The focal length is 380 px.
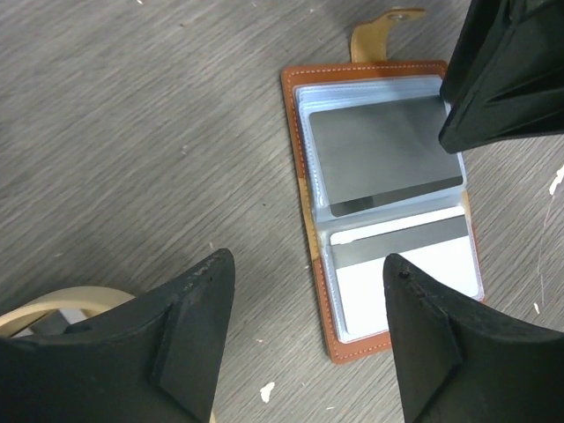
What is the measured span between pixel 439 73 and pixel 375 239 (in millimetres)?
108

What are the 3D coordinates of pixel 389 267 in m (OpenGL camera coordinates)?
(0.038, -0.020, -0.131)

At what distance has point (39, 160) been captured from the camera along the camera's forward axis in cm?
17.5

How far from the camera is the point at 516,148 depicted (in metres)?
0.236

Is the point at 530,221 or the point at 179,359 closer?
the point at 179,359

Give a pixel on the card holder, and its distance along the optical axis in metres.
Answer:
[300, 176], 0.198 metres

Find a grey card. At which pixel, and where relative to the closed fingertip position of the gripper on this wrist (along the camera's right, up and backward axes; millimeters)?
[382,154], offset (43, 49, -51)

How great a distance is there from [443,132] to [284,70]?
3.43 inches

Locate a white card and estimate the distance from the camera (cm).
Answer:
(447,261), 21.1 cm

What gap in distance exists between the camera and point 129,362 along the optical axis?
2.66 inches

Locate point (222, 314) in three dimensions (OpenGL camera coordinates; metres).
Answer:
(-0.020, -0.035, -0.132)

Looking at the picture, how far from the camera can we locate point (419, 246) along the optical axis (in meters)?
0.207

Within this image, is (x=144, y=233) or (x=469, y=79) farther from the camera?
(x=144, y=233)

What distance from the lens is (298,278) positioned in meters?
0.202

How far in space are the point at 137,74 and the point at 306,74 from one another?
0.270 ft

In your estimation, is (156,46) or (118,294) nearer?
(118,294)

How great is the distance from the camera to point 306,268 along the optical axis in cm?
20.3

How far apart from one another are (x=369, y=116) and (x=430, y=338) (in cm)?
13.9

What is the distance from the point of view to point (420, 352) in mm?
95

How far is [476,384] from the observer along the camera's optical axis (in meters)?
0.062
